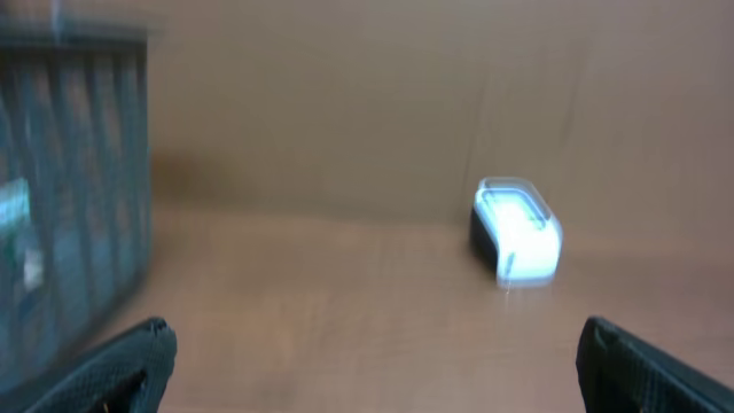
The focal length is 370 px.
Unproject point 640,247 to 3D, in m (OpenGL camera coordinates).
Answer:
(0.450, -0.066, -0.611)

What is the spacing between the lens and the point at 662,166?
2.021ft

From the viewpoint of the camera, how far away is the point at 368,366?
1.135 ft

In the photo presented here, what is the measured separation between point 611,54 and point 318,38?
438 mm

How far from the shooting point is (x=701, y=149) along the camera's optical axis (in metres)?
0.60

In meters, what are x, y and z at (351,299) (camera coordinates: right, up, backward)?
(-0.020, -0.108, -0.437)

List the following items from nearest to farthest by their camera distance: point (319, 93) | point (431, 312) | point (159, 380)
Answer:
point (159, 380), point (431, 312), point (319, 93)

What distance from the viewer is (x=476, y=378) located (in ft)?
1.12

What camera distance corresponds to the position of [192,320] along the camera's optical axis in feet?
1.27

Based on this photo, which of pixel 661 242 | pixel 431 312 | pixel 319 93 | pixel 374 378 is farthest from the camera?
pixel 661 242

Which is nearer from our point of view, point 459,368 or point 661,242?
point 459,368

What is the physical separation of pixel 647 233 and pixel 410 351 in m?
0.56

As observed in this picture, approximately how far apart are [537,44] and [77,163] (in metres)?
0.58

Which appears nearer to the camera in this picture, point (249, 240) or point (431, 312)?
point (431, 312)

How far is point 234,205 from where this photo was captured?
2.182 feet

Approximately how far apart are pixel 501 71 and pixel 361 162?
258mm

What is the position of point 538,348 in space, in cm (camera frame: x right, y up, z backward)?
(17.5, -14.5, -38.0)

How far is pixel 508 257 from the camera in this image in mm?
482

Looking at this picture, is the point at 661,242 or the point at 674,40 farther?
the point at 661,242

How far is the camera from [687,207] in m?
0.64

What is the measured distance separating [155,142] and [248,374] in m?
0.47

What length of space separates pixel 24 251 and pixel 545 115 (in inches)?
25.05

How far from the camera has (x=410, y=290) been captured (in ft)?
1.51
